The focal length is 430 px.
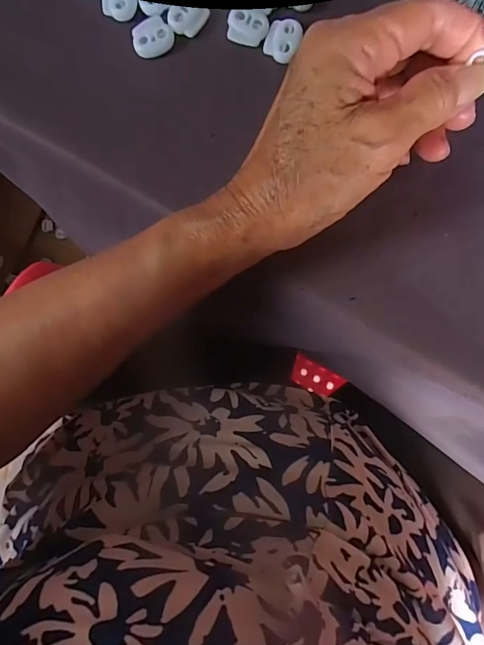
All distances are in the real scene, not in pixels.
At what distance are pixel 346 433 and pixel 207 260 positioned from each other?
15.7 cm

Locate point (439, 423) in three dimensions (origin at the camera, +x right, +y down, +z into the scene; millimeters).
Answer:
(139, 71, 300)

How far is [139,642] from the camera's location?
0.474ft

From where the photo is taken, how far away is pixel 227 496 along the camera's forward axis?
0.225m

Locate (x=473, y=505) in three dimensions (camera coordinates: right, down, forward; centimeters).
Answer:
(17.0, 13.5, 31.3)

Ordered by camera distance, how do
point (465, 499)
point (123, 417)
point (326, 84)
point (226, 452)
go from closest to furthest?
point (326, 84) → point (226, 452) → point (123, 417) → point (465, 499)

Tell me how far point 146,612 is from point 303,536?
90mm

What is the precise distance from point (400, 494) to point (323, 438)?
6.3 centimetres

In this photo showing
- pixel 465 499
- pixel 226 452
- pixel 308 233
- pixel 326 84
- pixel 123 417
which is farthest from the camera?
pixel 465 499

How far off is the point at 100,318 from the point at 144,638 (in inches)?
4.91

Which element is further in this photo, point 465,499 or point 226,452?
point 465,499

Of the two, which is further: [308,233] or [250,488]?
[250,488]

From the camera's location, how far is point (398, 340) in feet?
0.774

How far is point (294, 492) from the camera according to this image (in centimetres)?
23.1

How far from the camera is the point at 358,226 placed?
22.7 centimetres

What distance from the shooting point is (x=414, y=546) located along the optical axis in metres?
0.251

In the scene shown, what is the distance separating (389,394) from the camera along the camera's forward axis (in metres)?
0.305

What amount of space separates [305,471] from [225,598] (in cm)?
9.1

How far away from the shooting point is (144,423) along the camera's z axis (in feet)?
0.888

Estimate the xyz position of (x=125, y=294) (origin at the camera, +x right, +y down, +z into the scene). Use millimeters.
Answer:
(-53, -13, 193)

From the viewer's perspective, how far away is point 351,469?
0.253 metres

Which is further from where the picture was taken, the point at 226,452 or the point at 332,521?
the point at 226,452
